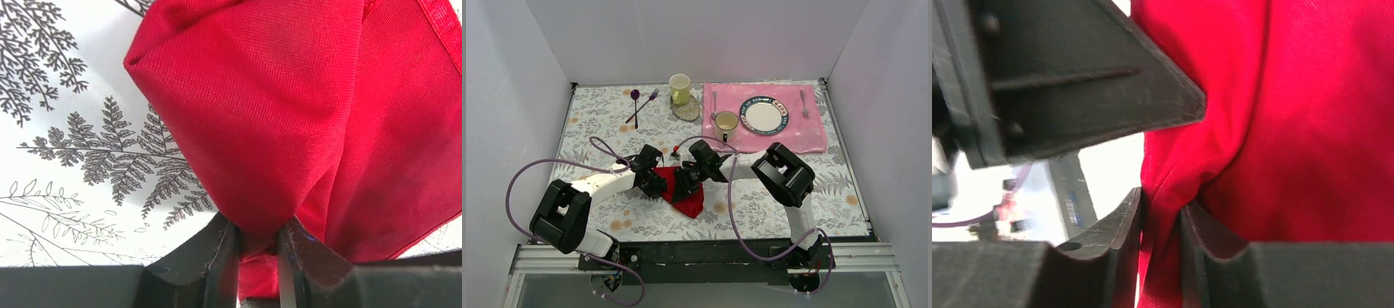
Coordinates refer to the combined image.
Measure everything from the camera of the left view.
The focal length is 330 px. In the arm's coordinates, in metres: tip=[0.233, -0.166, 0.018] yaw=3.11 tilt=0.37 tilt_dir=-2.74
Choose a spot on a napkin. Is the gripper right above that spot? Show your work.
Napkin: at (275, 118)
Where the gripper would land: (257, 208)
Gap right in the image ≈ 0.000 m
Gap up in the image ≈ 0.059 m
Image right, in the arm's axes = (cos(yaw), sin(yaw)) = (cos(3.11), sin(3.11)) = (-1.000, 0.032)
Image up, in the arm's axes = (-sin(yaw), cos(yaw)) = (-0.032, -1.000)
Move = gap right × image right + gap up × image up = 0.000 × (-1.000, 0.032) + 0.059 × (-0.032, -1.000) = (-0.002, -0.059) m
New position = tip + move = (0.233, -0.166) + (-0.002, -0.059) = (0.231, -0.225) m
Length of the move = √((-0.002)² + (-0.059)²) = 0.059 m
Lined up (within 0.02 m)? 0.059 ≥ 0.02, so no
